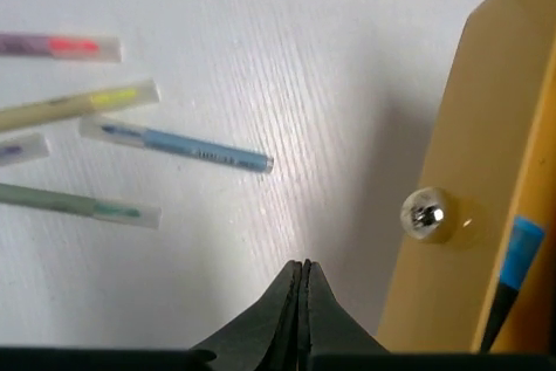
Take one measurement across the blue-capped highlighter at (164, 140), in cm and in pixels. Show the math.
Actual size ≈ 11.9 cm
Edge pixels: (81, 123), (272, 164)
Apparent size = √((272 − 81)² + (164 − 123)²) = 195 px
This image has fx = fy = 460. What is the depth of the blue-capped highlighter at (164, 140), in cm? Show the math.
Distance from the camera = focal length × actual size / apparent size = 460 × 11.9 / 195 = 28.1 cm
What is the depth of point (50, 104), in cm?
27.2
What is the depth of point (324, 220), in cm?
31.4
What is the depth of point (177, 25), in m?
0.292
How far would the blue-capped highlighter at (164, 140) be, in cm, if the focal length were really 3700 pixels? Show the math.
Distance from the camera = focal length × actual size / apparent size = 3700 × 11.9 / 195 = 225.8 cm
